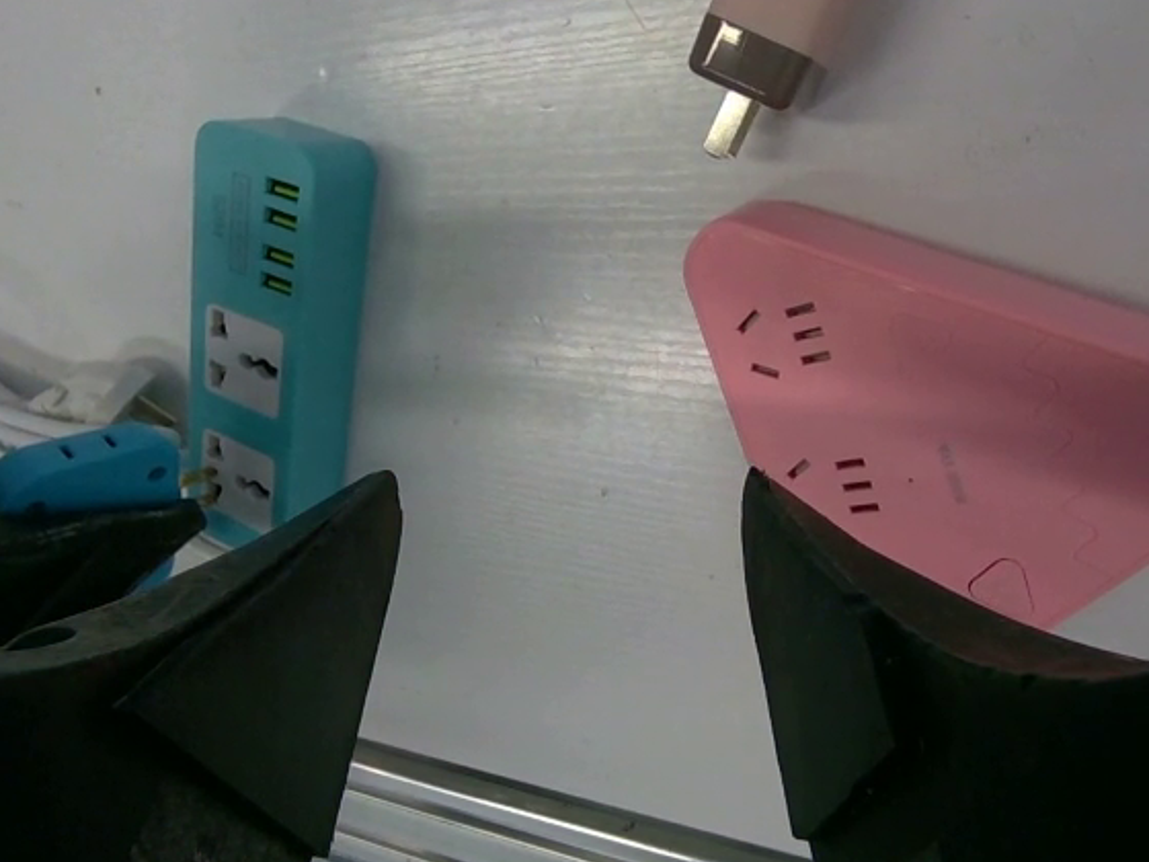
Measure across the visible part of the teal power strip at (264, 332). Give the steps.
Real size ≈ 5.8 cm
Endpoints: (192, 330), (358, 335)
Size in the image = √((358 - 192)² + (335 - 330)²) = 166 px
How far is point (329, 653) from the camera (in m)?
0.112
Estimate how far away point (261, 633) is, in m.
0.089
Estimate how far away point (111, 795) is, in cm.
6.4
